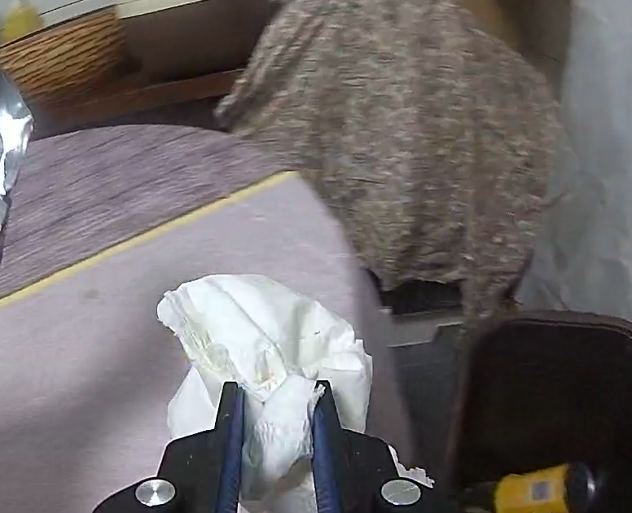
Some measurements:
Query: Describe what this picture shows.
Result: A gripper holds a crumpled white tissue beside a cloth-covered table, with a dark bin and a patterned fabric-draped object nearby.
Query: Estimate the real-world distance between the dark brown bin at (568, 421) and the spot at (484, 437). [inches] Round it. Tell me briefly.
Result: Roughly 4 inches in a straight line.
Query: Which is further off, the crumpled white tissue at (275, 348) or the spot at (55, 63)? Tell me briefly.
Result: Probably the spot at (55, 63).
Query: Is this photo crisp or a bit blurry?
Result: The photo is a bit blurry, with soft detail in much of the scene.
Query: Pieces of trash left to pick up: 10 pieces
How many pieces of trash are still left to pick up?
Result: There are 10 pieces of trash left to pick up.
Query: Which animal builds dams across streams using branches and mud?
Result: The beaver
Query: distance from camera to the floral-covered chair at (397, 128) (inches)? Round it. Tell me briefly.
Result: About 32 inches.
Query: Checking: how far is the dark brown bin at (568, 421) from my camera right now (inches)? Round it. Tell me briefly.
Result: Depth: 20 inches.
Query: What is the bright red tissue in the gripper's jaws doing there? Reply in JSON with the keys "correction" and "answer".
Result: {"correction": "The tissue is white, not bright red.", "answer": "It is being held between the gripper's jaws."}
